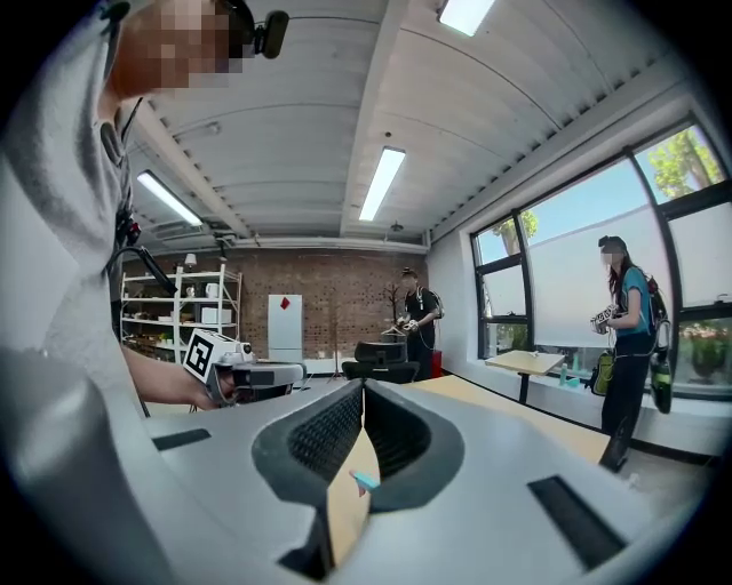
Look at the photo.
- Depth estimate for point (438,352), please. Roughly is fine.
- Roughly 2.7 metres from the viewpoint.
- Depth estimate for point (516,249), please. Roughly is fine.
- Roughly 1.9 metres from the viewpoint.
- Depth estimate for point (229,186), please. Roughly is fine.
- Roughly 1.7 metres from the viewpoint.
